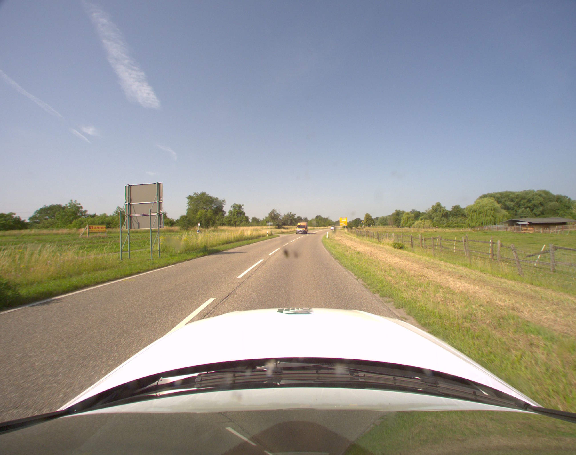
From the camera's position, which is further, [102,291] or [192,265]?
[192,265]

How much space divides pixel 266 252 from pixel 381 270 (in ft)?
25.3

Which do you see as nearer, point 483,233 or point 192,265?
point 192,265

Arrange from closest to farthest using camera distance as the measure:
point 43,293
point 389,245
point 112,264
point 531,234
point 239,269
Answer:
point 43,293
point 239,269
point 112,264
point 389,245
point 531,234

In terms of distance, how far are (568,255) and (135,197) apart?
33.7 meters

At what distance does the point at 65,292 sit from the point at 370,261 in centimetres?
979

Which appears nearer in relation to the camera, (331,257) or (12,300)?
(12,300)

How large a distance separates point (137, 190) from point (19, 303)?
8468 mm

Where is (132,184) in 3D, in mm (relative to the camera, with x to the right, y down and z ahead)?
(-8548, -2204, 11539)

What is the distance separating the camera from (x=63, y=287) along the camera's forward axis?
530cm

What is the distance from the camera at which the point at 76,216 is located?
67.5 meters

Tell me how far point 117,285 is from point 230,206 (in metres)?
62.5

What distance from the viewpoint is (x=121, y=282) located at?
6.32m

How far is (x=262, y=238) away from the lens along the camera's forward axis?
87.8 ft

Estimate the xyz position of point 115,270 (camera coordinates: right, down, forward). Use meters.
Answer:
(-6.09, 1.49, 7.42)

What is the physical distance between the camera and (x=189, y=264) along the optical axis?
30.7 ft

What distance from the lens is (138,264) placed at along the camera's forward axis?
9.22 metres

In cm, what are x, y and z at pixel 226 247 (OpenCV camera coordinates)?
(-488, 154, 1599)

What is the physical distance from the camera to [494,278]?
7.99m

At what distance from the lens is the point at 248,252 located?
14077mm

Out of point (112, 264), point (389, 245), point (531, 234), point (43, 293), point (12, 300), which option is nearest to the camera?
point (12, 300)

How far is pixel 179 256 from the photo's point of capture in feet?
37.4

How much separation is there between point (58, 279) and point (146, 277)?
2550mm
